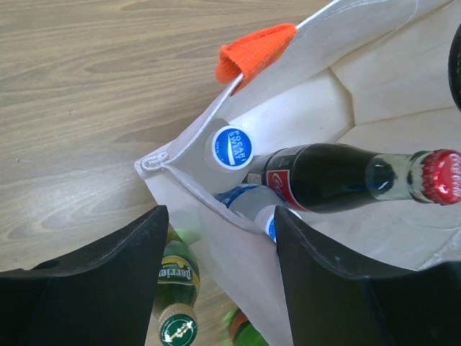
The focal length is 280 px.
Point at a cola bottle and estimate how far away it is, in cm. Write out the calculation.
Position in the image: (320, 176)
Opposite edges: (352, 147), (352, 207)
Size in pixels = 207 - 147 = 60 px
True size: about 4.3 cm
Distance from the camera = focal length * true size / size in pixels = 280 * 4.3 / 60 = 20.1 cm
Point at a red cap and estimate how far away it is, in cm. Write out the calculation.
Position in the image: (442, 165)
Opposite edges: (441, 149), (441, 204)
Size in pixels = 204 - 149 = 55 px
True size: about 2.7 cm
Distance from the camera = focal length * true size / size in pixels = 280 * 2.7 / 55 = 13.7 cm
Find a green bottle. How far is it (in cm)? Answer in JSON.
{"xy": [178, 286], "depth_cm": 23.7}
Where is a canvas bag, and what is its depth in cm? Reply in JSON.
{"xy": [359, 79], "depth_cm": 38.6}
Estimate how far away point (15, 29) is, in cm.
32.6
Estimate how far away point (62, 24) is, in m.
0.34
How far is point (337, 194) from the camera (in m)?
0.20
